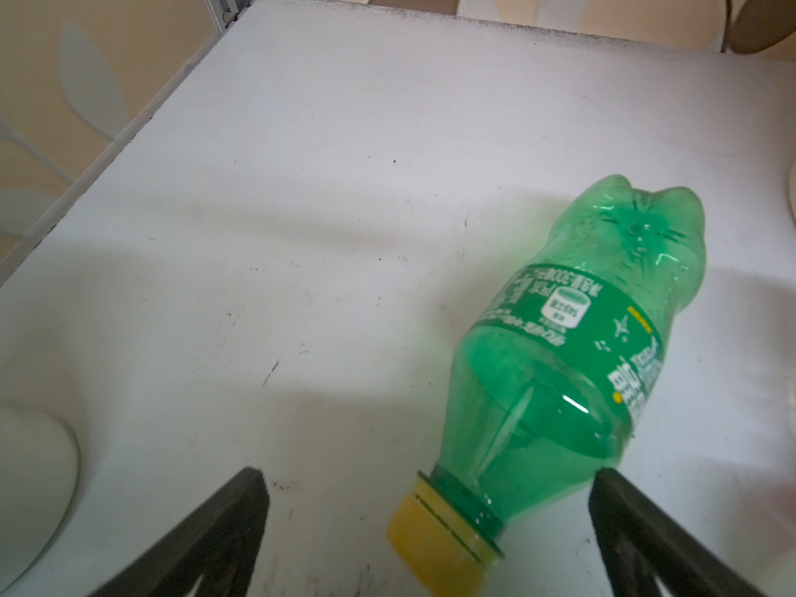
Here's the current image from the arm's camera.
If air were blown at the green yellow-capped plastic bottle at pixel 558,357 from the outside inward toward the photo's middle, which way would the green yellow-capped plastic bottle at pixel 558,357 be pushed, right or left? left
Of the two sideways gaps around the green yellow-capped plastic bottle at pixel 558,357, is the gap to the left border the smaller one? no
